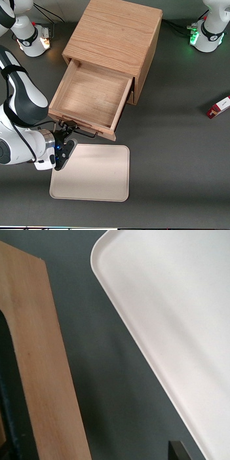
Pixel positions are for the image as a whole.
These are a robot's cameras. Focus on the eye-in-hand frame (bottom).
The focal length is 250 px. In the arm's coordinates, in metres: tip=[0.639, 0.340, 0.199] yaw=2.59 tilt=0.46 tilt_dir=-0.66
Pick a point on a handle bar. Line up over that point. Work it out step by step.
Handle bar: at (2, 371)
Going straight down, the gripper lands at: (91, 445)
Error right in the picture ≈ -0.018 m
Error up in the picture ≈ 0.051 m
Picture right, in the arm's axes = (cos(yaw), sin(yaw)) = (cos(2.59), sin(2.59)) = (-0.852, 0.524)
Picture up, in the arm's axes = (-sin(yaw), cos(yaw)) = (-0.524, -0.852)
Move = error right * picture right + error up * picture up = -0.018 * (-0.852, 0.524) + 0.051 * (-0.524, -0.852) = (-0.011, -0.053) m
New position = tip + move = (0.639, 0.340) + (-0.011, -0.053) = (0.628, 0.287) m
Distance to move = sqrt((-0.011)^2 + (-0.053)^2) = 0.054 m
Lined up to begin with (within 0.02 m)? 0.054 >= 0.02, so no
